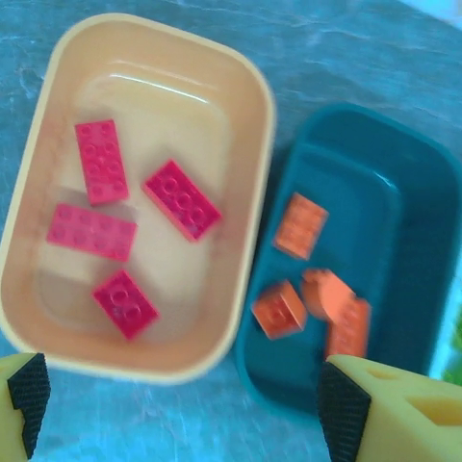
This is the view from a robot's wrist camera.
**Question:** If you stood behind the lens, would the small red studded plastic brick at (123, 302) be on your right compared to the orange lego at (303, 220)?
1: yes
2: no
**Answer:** 2

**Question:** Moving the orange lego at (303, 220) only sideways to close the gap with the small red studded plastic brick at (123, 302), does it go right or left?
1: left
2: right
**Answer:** 1

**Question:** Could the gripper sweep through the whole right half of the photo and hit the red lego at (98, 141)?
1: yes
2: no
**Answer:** 2

